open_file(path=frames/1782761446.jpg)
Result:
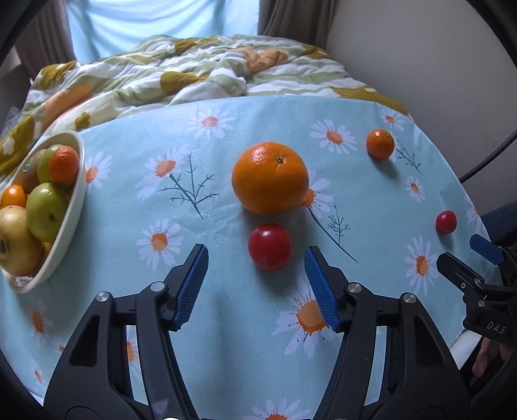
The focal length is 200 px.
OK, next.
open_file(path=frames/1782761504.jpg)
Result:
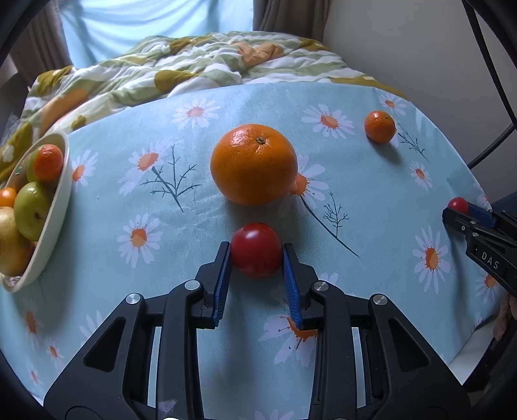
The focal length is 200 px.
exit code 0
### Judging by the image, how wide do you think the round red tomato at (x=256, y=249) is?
Measured across, the round red tomato at (x=256, y=249) comes to 29 millimeters.

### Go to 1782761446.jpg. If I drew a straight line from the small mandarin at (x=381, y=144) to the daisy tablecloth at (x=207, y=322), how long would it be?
In the real scene, the small mandarin at (x=381, y=144) and the daisy tablecloth at (x=207, y=322) are separated by 242 millimeters, point to point.

